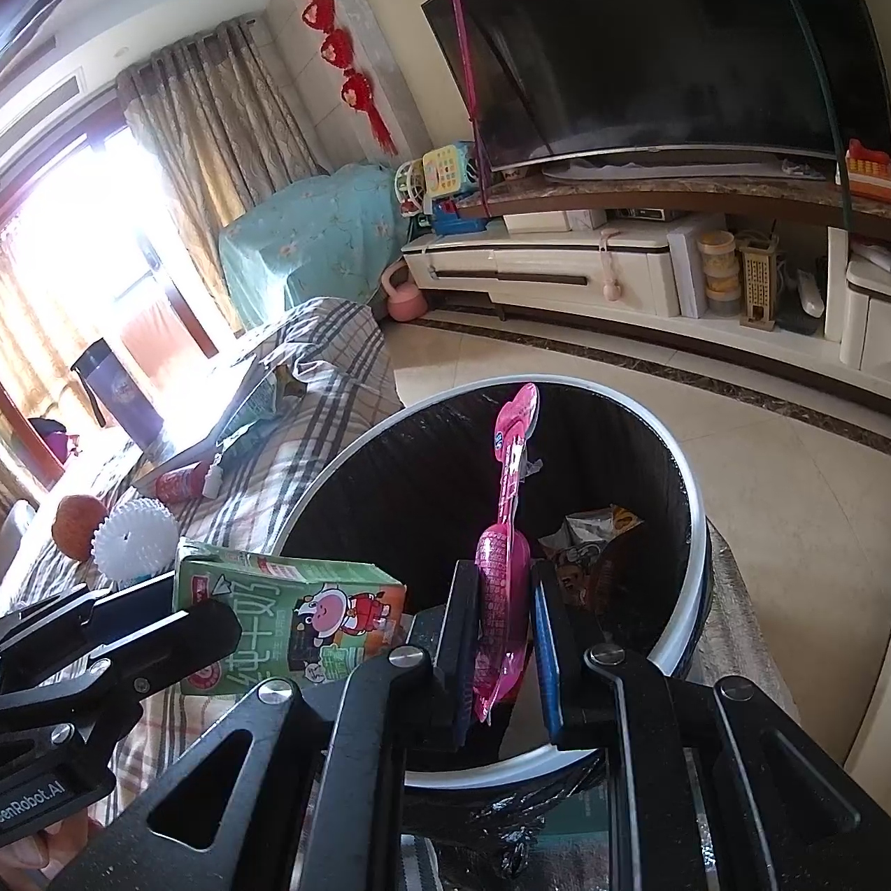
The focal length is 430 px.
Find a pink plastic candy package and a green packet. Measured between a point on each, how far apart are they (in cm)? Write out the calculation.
Pink plastic candy package: at (500, 551), depth ≈ 11.5 cm
Green packet: at (314, 617), depth ≈ 12.7 cm
Gap across the image ≈ 6.8 cm
Depth gap = 12.7 - 11.5 = 1.2 cm
Straight-line distance = √(gap across the image² + depth gap²) = √(6.8² + 1.2²) = 6.9 cm
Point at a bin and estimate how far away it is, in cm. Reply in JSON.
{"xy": [407, 501], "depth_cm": 25.2}
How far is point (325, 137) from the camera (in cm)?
187.0
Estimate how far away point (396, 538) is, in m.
0.252
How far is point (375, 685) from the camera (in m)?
0.068
